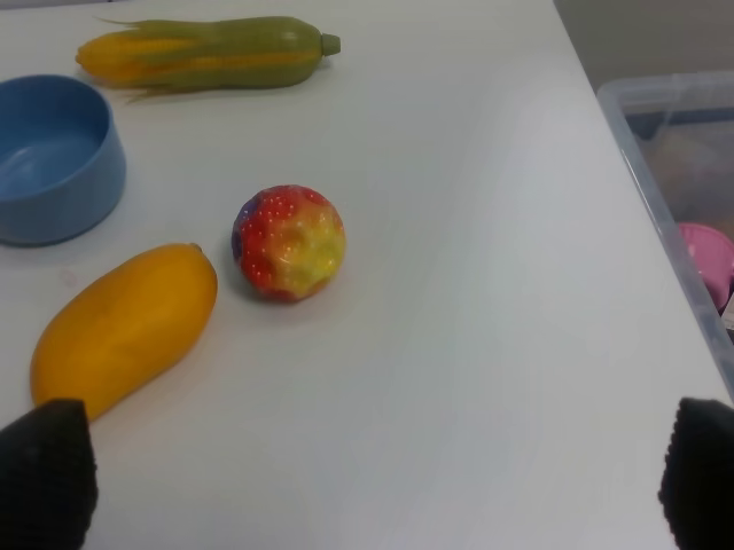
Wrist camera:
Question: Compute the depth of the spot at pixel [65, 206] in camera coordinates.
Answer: 43.6 centimeters.

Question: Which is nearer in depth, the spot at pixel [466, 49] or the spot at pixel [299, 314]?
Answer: The spot at pixel [299, 314].

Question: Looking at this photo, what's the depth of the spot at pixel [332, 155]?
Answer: 51.5 centimeters.

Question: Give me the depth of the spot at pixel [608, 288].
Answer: 44.3 centimeters.

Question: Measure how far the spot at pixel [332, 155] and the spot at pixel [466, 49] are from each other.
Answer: 16.6 centimeters.

